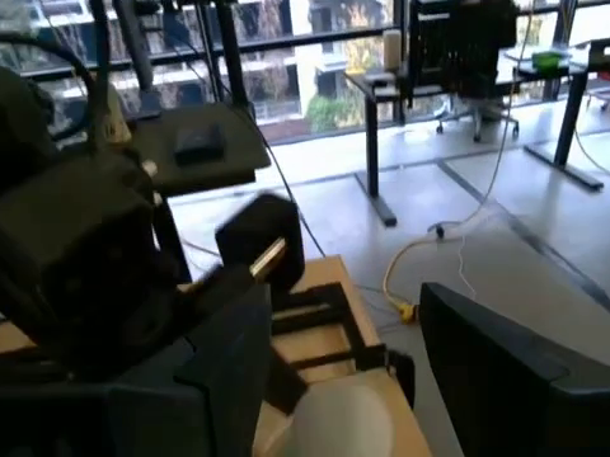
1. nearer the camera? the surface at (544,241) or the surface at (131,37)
the surface at (131,37)
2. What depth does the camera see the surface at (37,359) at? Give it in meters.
0.65 meters
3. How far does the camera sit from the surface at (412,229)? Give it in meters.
2.31 meters
